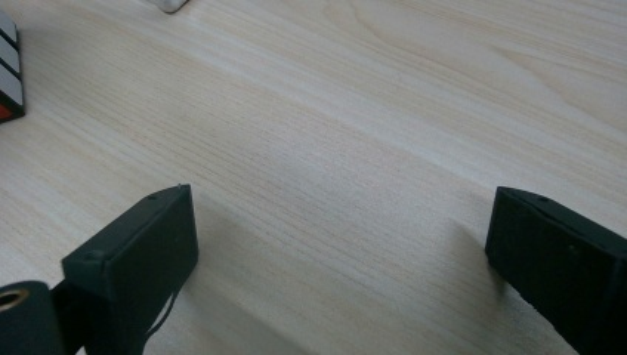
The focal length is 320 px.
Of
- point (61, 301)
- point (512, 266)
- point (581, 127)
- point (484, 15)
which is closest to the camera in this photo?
point (61, 301)

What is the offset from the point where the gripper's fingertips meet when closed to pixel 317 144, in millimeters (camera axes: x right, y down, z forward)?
(-7, -19, 5)

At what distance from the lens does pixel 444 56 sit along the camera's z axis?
0.138m

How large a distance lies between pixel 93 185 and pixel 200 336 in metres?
0.063

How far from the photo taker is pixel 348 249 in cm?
9.9

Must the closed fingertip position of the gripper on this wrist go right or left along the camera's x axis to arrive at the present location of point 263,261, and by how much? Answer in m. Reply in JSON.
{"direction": "left", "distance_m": 0.024}

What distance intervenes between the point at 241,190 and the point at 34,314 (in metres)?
0.066

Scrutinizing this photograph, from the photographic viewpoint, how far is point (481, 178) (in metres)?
0.111

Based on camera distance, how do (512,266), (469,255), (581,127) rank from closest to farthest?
(512,266)
(469,255)
(581,127)

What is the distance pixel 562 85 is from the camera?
131 mm

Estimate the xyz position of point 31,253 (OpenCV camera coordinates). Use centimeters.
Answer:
(-8.6, 2.4, 9.8)

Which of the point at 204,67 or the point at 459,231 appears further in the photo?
the point at 204,67

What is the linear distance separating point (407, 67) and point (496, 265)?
0.277 ft

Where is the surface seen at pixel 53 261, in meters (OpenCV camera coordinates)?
(-0.079, 0.026, 0.097)

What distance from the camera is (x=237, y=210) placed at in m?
0.105

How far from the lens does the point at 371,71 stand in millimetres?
134

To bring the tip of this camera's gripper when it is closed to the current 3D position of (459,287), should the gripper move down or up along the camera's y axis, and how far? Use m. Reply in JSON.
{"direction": "down", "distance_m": 0.026}

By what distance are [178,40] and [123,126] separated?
0.048m

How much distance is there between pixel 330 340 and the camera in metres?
0.087

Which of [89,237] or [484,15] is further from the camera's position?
[484,15]

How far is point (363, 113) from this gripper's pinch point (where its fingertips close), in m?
0.035

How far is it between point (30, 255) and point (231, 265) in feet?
0.204

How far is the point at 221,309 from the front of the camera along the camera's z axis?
91 millimetres

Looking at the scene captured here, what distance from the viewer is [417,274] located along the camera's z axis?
0.096 m

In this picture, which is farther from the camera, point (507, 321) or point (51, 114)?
point (51, 114)

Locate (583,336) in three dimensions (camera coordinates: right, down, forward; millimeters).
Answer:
(51, 30, 60)

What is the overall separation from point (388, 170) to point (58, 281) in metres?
0.108
